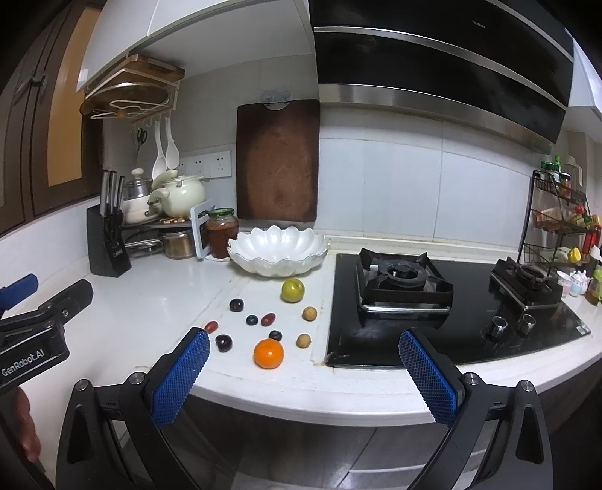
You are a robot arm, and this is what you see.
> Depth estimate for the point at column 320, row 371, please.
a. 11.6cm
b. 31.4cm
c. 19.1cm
b
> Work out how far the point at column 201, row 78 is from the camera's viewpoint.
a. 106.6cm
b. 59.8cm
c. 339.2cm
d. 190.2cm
b
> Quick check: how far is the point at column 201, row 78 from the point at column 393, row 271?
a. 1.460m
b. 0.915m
b
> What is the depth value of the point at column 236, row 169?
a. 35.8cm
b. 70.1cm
b
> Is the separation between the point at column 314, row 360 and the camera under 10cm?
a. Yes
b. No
b
